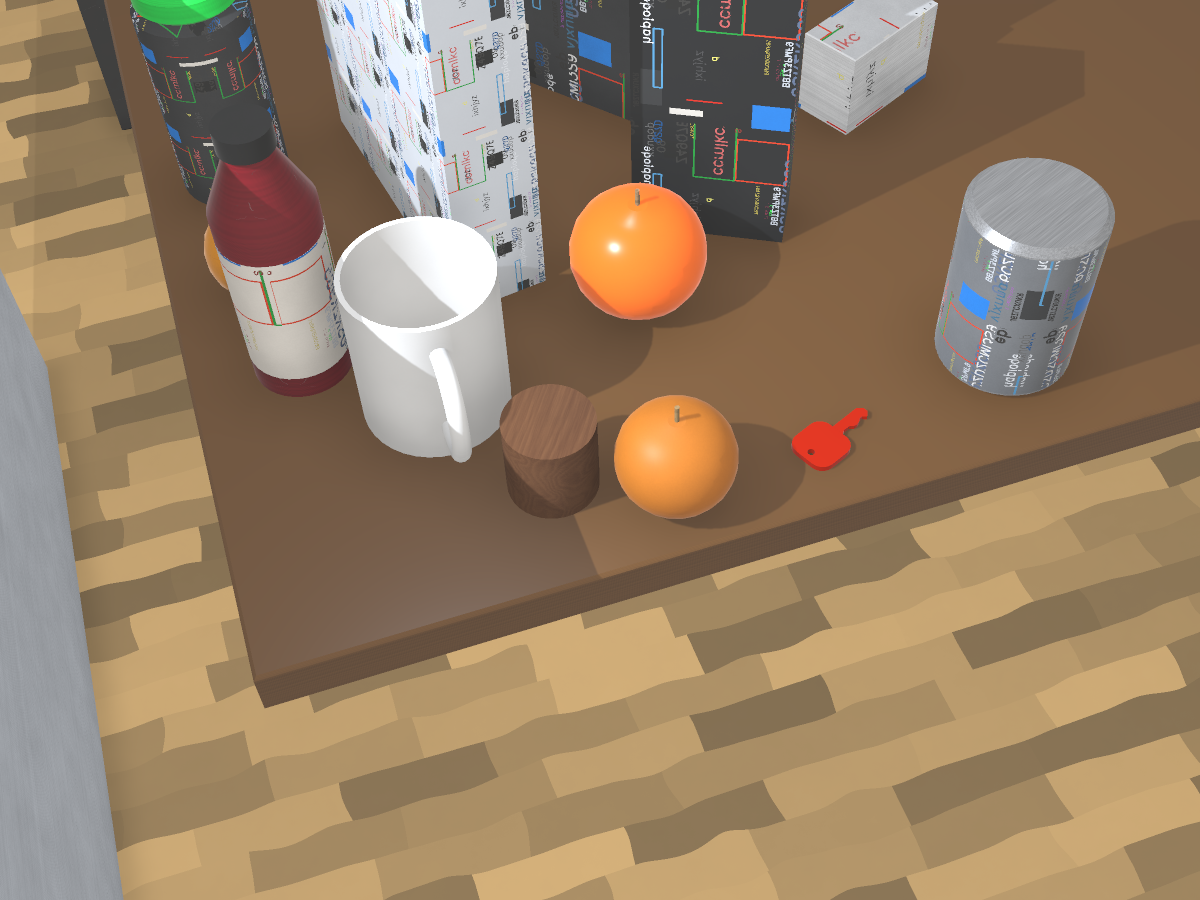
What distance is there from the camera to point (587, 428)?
74.9cm

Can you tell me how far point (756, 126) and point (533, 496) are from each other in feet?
0.801

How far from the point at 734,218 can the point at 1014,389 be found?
0.193m

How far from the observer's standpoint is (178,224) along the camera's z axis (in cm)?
92.1

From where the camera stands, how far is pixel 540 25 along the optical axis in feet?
3.125

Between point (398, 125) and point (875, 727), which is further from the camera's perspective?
point (875, 727)

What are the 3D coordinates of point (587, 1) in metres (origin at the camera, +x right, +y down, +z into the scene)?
(-0.008, -0.272, 0.916)

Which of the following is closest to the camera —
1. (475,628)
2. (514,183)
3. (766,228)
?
(475,628)

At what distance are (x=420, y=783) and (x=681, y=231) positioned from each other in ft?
3.299

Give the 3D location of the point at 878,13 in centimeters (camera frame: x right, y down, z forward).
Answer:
(17.3, -27.1, 93.7)

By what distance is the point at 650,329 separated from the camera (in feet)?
2.810

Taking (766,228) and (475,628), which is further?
(766,228)

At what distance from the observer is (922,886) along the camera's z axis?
1575 mm

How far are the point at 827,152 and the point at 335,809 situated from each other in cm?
100.5

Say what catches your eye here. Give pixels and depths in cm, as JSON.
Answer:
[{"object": "mug", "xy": [428, 360], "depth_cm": 74.4}, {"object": "cylinder", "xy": [550, 450], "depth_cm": 74.1}]

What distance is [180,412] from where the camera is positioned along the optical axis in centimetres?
200.3

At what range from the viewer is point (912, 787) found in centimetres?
164.4

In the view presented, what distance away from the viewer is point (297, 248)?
75.3cm
